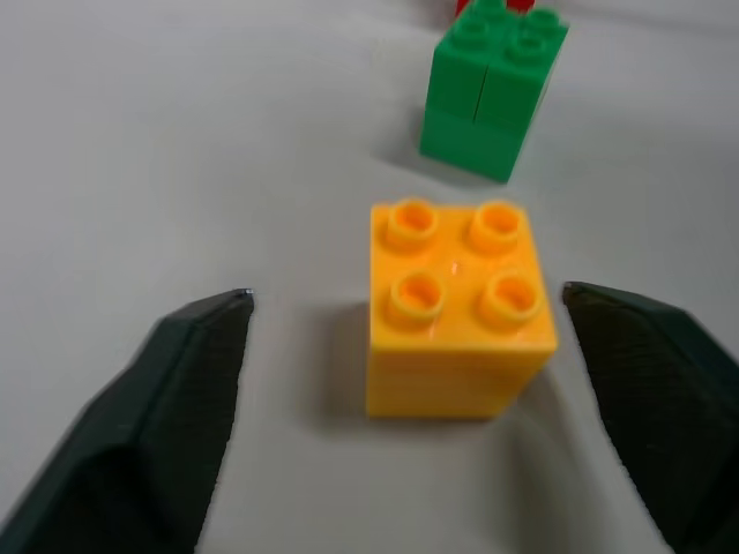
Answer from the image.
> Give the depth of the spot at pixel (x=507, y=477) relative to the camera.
Around 0.096 m.
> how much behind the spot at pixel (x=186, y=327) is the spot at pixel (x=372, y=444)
0.027 m behind.
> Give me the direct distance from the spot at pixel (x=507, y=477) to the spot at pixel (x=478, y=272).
The distance is about 0.045 m.
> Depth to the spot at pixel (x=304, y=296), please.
0.124 m, roughly.
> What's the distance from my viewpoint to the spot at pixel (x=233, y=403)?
The camera is 0.084 m from the spot at pixel (x=233, y=403).
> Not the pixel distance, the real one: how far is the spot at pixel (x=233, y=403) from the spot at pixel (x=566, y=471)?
Somewhere around 0.071 m.
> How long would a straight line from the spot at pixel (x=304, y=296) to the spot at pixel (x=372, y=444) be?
That's roughly 0.044 m.
